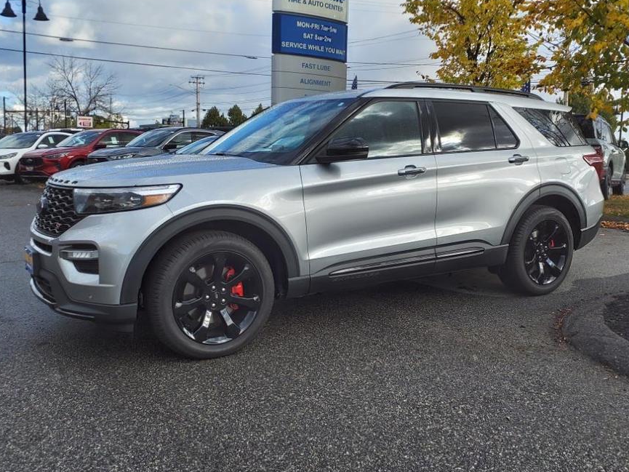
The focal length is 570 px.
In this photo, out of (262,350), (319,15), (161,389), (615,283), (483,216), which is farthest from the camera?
(319,15)

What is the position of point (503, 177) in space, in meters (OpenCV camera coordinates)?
(1.55, -0.48, 4.69)

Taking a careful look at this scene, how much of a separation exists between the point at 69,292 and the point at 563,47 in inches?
363

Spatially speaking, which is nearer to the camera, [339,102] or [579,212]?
[339,102]

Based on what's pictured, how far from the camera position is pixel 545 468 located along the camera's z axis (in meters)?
2.43

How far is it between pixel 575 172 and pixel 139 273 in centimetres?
395

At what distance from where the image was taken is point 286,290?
3.84 metres

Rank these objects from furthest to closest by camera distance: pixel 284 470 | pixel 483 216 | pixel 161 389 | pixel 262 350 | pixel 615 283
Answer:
pixel 615 283, pixel 483 216, pixel 262 350, pixel 161 389, pixel 284 470

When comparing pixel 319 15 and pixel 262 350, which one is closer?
pixel 262 350

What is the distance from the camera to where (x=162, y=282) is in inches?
131

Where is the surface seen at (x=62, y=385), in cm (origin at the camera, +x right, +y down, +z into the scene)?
(-141, 83, 321)

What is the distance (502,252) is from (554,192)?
0.78 metres

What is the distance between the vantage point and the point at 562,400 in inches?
120

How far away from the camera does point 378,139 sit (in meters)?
4.19

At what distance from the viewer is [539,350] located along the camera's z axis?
3800mm

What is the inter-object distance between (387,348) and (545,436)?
1279 millimetres

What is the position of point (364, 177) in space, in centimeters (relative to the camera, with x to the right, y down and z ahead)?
(35, -40, 396)

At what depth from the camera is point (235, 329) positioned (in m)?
3.62

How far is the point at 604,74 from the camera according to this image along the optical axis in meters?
9.67

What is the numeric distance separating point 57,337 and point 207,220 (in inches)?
58.5

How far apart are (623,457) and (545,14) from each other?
959 cm

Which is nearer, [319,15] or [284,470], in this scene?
[284,470]

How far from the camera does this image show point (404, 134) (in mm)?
4320
